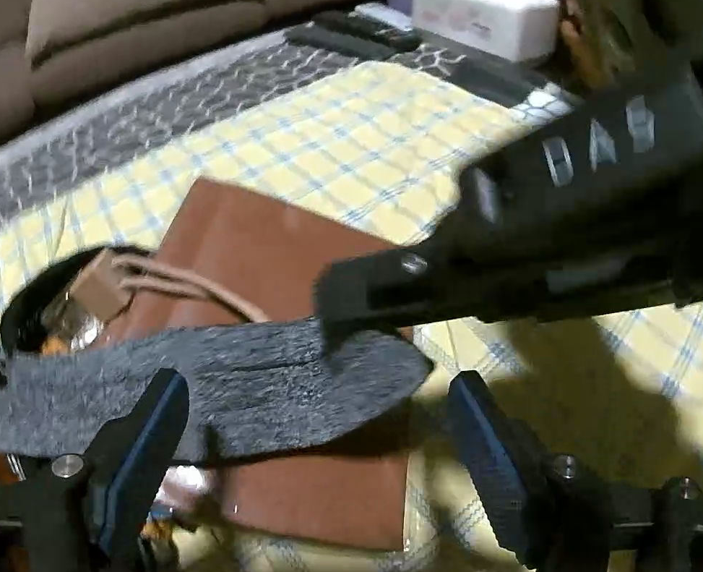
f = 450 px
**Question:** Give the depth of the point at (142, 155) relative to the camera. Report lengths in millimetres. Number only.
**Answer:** 367

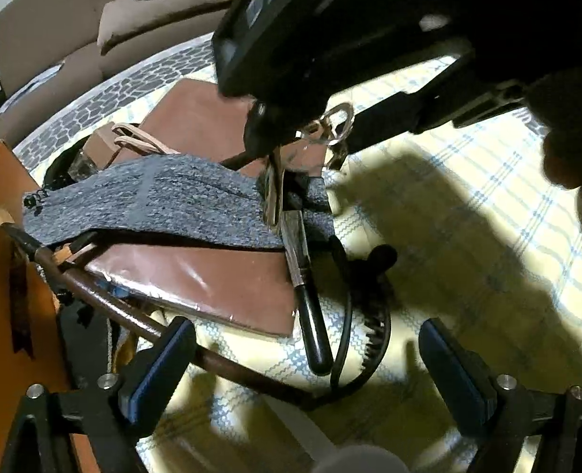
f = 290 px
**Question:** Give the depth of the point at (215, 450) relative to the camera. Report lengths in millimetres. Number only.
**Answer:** 114

